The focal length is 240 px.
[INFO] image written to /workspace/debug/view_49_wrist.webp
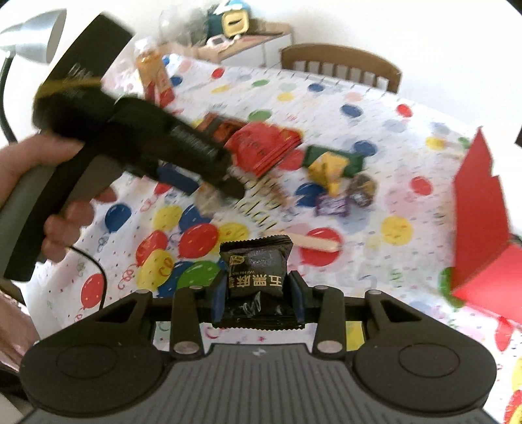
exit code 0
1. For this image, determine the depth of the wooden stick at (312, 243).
24.7 cm.
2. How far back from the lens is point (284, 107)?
43.6 cm.
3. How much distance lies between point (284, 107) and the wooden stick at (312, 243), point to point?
30.5 cm.
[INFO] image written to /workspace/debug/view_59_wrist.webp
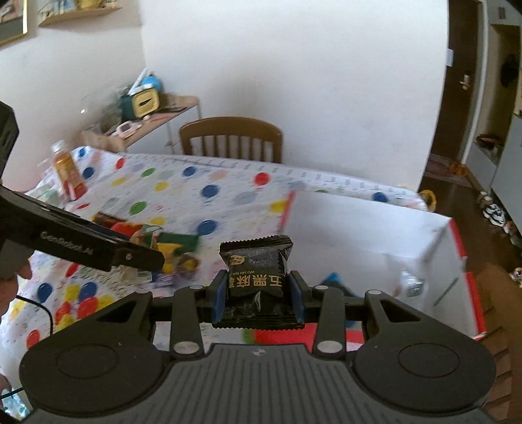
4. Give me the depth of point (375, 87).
90.9 cm.
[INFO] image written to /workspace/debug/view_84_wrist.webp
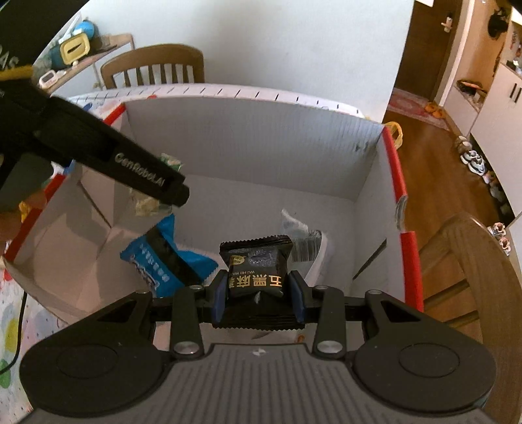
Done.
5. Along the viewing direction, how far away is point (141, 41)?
87.1 cm.
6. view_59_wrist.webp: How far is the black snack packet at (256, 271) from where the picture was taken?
12.8 cm.
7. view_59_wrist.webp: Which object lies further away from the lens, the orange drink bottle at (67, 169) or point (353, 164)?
Point (353, 164).
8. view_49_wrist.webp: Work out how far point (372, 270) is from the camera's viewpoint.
22.4 cm.
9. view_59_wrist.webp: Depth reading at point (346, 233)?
38.5 cm.
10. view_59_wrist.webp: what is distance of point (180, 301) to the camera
8.1 cm.
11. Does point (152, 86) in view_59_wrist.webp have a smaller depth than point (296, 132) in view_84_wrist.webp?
No.
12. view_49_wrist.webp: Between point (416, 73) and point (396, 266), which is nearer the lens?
Point (396, 266).
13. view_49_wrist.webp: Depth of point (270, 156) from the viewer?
28.5 cm.
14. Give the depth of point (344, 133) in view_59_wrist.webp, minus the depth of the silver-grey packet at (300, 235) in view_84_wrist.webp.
91.9 cm.
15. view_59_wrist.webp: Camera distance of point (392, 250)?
37.5 cm.
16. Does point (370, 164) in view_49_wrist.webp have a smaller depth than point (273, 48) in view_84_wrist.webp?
Yes.
